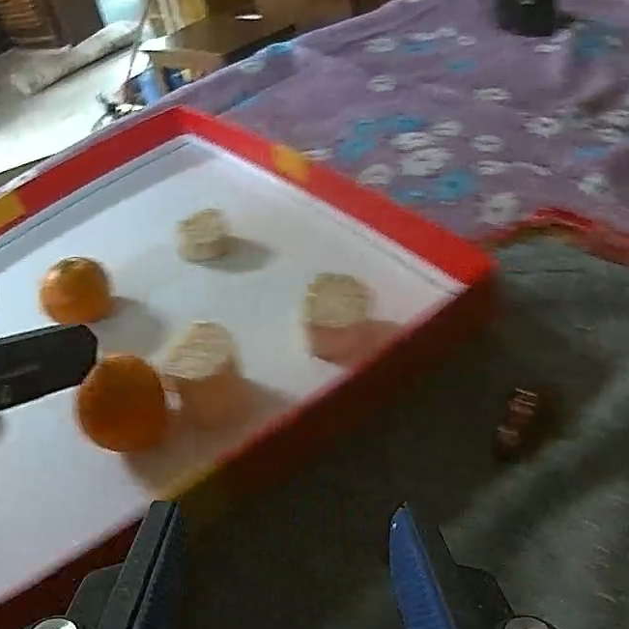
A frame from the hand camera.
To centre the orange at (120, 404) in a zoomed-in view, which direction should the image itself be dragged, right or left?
right
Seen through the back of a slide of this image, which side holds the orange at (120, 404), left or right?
right
